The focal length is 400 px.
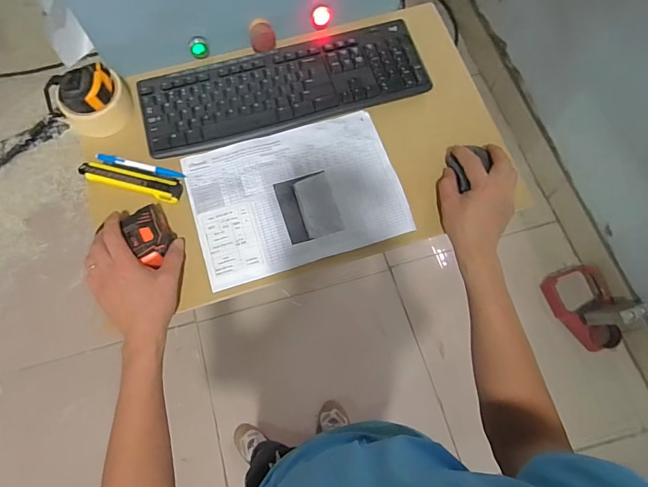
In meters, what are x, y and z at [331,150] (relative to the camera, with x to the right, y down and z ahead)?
(0.010, -0.138, 0.606)

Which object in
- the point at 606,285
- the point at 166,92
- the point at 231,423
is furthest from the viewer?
the point at 606,285

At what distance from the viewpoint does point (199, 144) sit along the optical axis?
0.58 meters

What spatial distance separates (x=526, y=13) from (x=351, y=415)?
5.732 ft

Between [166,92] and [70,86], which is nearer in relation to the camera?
[70,86]

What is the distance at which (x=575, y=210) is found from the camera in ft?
5.46

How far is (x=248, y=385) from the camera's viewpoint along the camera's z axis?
4.956 feet

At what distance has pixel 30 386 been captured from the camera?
4.811 ft

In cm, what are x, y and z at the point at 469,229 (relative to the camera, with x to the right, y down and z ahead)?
(18.9, -1.8, 53.8)

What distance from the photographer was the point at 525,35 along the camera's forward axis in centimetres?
176.9

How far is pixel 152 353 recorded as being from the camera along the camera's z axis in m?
0.45

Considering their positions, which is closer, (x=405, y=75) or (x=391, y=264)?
(x=405, y=75)

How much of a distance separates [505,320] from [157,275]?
1.447ft

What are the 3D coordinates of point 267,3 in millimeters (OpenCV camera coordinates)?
(-83, -348, 595)

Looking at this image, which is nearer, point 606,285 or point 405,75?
point 405,75

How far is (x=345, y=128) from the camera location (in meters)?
0.62

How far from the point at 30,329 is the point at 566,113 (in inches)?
94.69

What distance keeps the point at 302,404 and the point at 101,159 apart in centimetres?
122.1

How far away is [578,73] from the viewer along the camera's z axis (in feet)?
5.23

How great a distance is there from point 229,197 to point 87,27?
0.31m

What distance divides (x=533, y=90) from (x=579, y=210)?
57.4 cm

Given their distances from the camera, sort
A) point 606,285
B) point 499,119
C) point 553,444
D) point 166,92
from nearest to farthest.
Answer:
point 553,444 → point 166,92 → point 606,285 → point 499,119

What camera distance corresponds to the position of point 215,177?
58.3 centimetres
